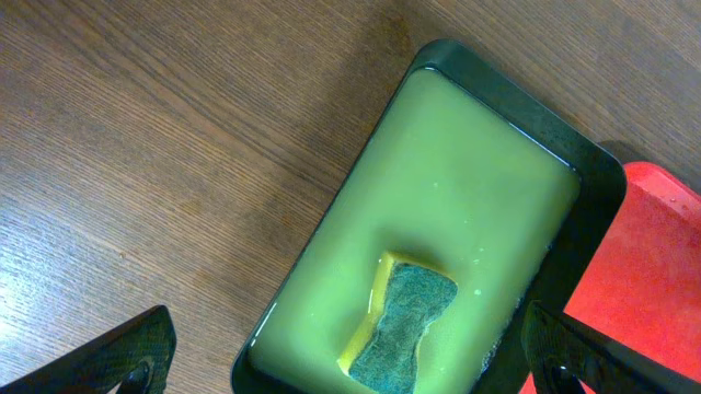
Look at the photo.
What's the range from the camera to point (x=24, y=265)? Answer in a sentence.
From the lens, point (x=24, y=265) is about 22.9 cm away.
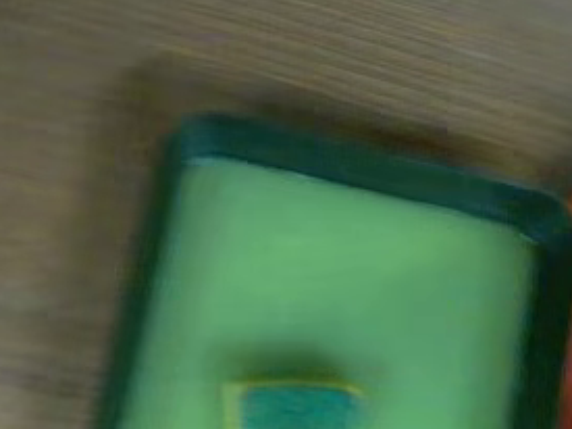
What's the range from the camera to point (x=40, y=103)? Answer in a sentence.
From the lens, point (x=40, y=103) is about 32.8 cm away.
